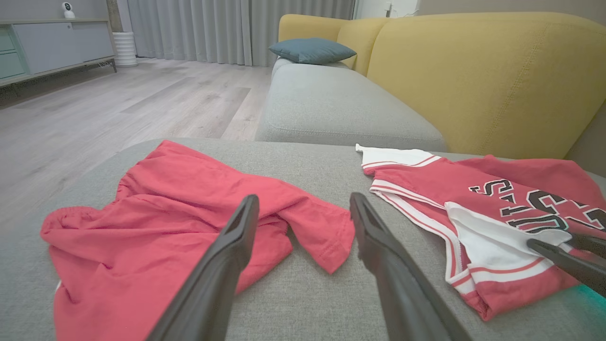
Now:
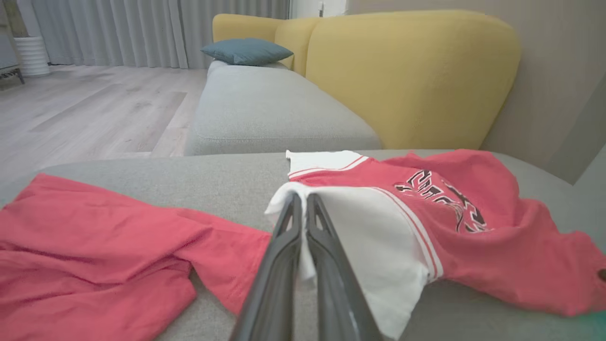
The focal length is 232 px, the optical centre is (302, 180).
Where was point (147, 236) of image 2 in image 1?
[258, 196]
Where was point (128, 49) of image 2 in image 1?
[202, 46]
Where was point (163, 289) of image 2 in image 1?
[268, 239]
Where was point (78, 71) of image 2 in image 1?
[160, 64]
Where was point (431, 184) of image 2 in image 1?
[510, 189]
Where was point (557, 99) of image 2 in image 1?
out of view
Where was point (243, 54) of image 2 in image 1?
[308, 53]
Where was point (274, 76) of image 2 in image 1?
[338, 75]
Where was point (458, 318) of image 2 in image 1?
[535, 315]
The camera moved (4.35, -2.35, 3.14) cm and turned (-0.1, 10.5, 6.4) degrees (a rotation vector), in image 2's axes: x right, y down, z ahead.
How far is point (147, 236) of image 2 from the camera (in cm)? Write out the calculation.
In image 1: (258, 196)
Lens distortion: small
With the camera's turn undone = (258, 196) rotated by (0.1, -10.5, -6.4) degrees = (214, 204)
Parallax in x = 214 − 147 = 67 px
Pixels from centre = 214 − 302 = -88 px
Depth = (focal length × move right − pixels from centre × move ahead) / parallax = (232 × 4.35 − (-88) × 3.14) / 67 = (1009.2 − (-276.32)) / 67 = 1285.52 / 67 = 19.2 cm
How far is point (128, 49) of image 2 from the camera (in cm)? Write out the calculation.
In image 1: (202, 46)
Lens distortion: too large to triangulate
Depth ≈ 284.8 cm
